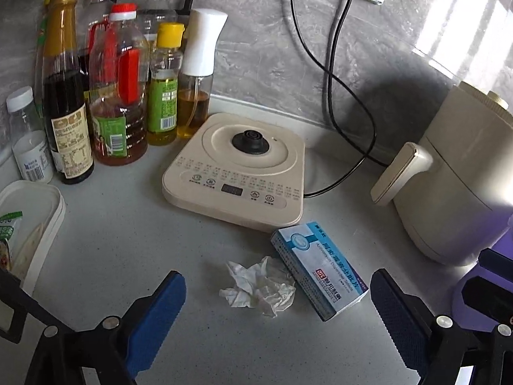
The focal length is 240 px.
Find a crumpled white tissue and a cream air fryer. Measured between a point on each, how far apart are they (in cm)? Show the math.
Crumpled white tissue: pixel (258, 285), depth ≈ 21.8 cm
Cream air fryer: pixel (474, 174), depth ≈ 23.5 cm
Gap in the image plane ≈ 29.6 cm
Depth gap = 23.5 - 21.8 = 1.7 cm
Distance = √(gap in the image plane² + depth gap²) = √(29.6² + 1.7²) = 29.6 cm
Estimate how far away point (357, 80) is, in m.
0.365
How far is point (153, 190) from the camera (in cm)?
27.8
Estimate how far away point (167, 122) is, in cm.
31.7
